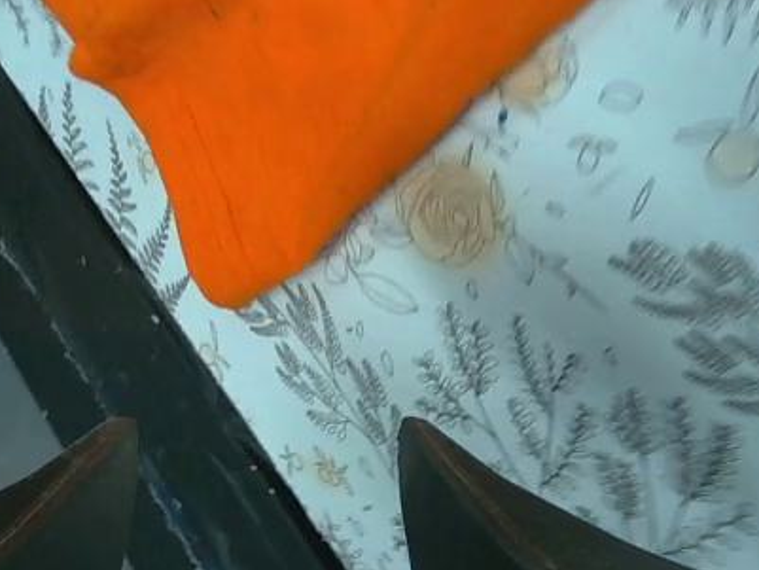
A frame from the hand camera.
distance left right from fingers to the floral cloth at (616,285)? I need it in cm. 7.8 centimeters to the right
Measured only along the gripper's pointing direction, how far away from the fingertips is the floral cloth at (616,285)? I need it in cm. 3.5 centimeters
